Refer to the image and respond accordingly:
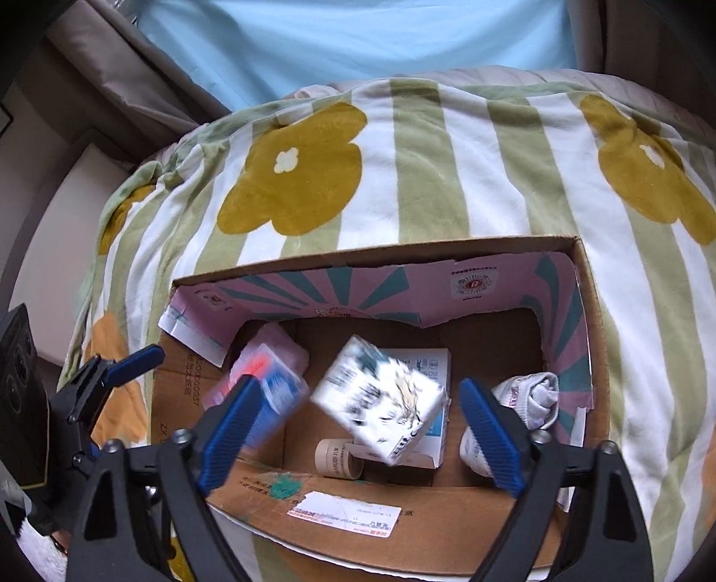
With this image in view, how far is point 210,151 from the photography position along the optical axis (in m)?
0.439

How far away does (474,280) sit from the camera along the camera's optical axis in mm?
159

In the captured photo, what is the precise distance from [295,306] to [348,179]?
177 mm

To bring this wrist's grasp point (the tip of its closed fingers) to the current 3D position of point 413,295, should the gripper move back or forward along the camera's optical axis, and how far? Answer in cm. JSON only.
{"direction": "forward", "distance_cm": 5.4}

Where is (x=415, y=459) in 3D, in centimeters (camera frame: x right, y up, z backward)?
(3.9, -10.4, -16.2)

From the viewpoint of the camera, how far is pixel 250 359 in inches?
8.93

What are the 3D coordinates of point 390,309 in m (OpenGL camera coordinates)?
(0.024, -0.003, -0.209)

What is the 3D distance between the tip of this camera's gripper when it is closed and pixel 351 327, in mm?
115

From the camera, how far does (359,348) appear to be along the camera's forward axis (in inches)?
7.33

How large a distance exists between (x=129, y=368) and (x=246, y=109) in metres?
0.553

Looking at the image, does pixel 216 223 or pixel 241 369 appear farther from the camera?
pixel 216 223

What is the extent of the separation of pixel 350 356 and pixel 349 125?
0.333 m

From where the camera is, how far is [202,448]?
0.204 ft

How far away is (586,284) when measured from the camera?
10.0cm

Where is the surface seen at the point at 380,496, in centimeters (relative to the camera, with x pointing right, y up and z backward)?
(1.5, -13.2, -15.6)

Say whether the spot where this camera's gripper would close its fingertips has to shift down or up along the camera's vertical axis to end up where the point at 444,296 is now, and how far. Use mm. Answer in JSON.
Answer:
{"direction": "up", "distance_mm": 43}

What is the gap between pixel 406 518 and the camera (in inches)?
4.86

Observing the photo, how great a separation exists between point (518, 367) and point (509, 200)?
17.0cm

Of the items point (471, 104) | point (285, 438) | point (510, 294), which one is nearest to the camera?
point (510, 294)

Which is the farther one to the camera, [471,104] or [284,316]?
[471,104]

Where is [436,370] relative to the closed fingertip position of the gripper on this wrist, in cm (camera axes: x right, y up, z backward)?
(5.3, -0.8, -5.2)

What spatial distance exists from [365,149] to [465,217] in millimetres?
162

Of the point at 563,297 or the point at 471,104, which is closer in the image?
the point at 563,297

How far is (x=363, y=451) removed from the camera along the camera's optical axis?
178 mm

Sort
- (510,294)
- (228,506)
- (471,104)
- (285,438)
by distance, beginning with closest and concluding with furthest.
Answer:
(228,506) → (510,294) → (285,438) → (471,104)

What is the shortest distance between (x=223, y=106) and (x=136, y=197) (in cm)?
45.9

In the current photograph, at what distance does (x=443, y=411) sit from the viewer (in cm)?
17.1
